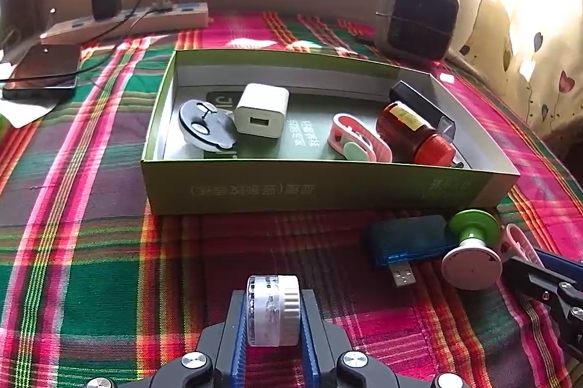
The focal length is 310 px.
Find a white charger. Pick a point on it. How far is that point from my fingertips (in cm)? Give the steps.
Where the fingertips would meet: pixel (268, 300), depth ≈ 13.1 cm
White charger: pixel (260, 114), depth ≈ 19.1 cm
Forward = object depth - fingertip depth = 19.1 - 13.1 = 6.0 cm
Right of the fingertips ≈ -0.5 cm
Down from the fingertips ≈ -10.2 cm
Distance = sqrt(forward^2 + right^2 + down^2) = sqrt(6.0^2 + (-0.5)^2 + (-10.2)^2) = 11.8 cm
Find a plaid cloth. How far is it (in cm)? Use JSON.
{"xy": [27, 276], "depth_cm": 12.0}
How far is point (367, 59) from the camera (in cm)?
34.6
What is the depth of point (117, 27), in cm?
33.3
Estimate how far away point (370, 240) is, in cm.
14.4
